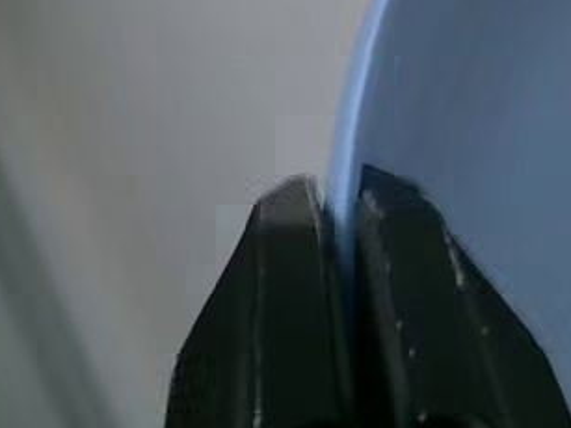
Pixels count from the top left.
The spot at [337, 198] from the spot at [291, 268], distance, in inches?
0.5 inches
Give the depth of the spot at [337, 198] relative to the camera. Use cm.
8.3 centimeters
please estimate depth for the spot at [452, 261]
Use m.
0.075 meters
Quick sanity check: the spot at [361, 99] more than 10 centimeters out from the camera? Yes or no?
no
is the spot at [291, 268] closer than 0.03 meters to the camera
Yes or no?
no
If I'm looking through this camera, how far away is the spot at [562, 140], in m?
0.123 meters
